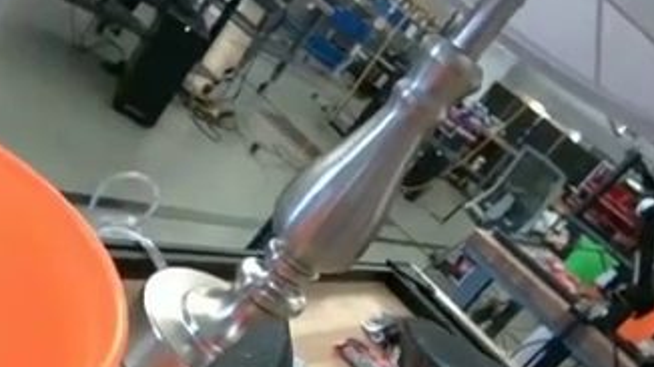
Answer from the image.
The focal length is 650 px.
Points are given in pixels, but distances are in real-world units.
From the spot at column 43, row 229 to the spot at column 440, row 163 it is 4515 millimetres.
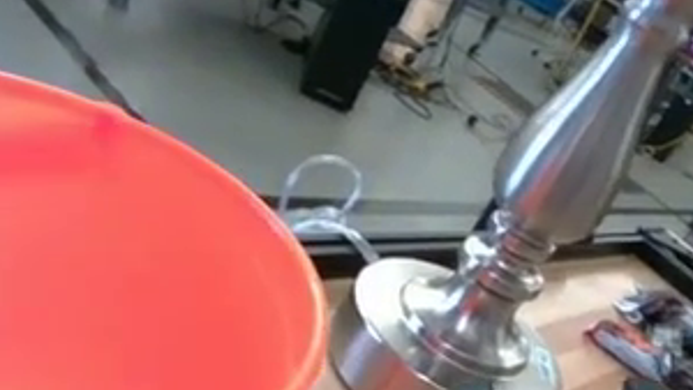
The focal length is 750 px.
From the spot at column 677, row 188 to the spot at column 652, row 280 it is 3992 millimetres.
